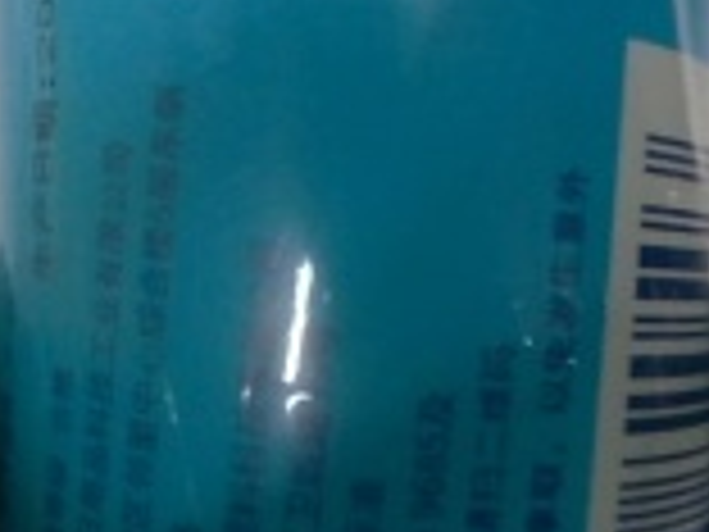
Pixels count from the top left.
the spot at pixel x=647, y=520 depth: 7 cm
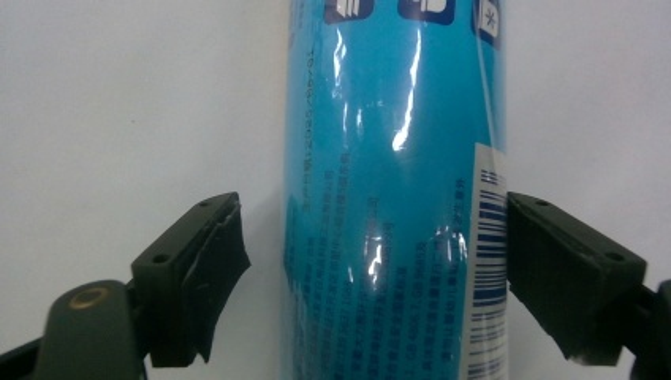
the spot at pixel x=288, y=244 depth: 7 cm
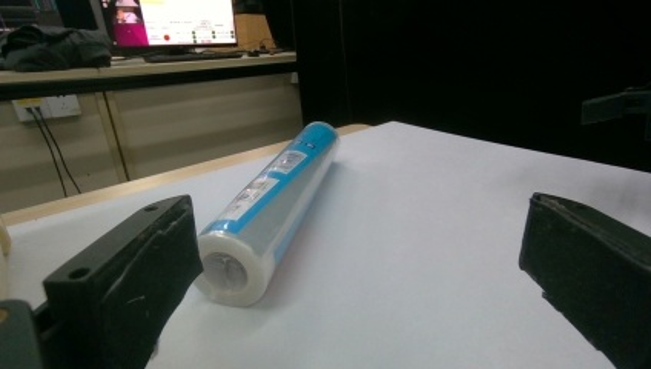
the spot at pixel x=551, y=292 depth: 8 cm
